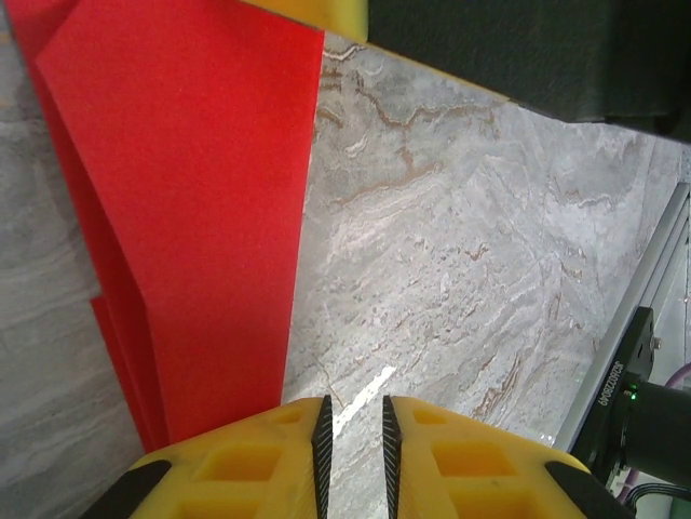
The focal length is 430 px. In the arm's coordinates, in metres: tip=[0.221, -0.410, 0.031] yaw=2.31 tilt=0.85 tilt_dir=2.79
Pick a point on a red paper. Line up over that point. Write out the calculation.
Red paper: pixel (186, 97)
Going straight down, the gripper lands at: (306, 396)
Gap right in the image ≈ -0.030 m
Gap up in the image ≈ 0.065 m
Image right, in the arm's axes = (cos(yaw), sin(yaw)) = (cos(2.31), sin(2.31)) = (-0.674, 0.739)
Image up, in the arm's axes = (-sin(yaw), cos(yaw)) = (-0.739, -0.674)
Move = gap right × image right + gap up × image up = -0.030 × (-0.674, 0.739) + 0.065 × (-0.739, -0.674) = (-0.028, -0.066) m
Goal = tip + move = (0.221, -0.410) + (-0.028, -0.066) = (0.193, -0.476) m
Distance to move = √((-0.028)² + (-0.066)²) = 0.072 m
Lined up already (within 0.02 m)? 0.072 ≥ 0.02, so no
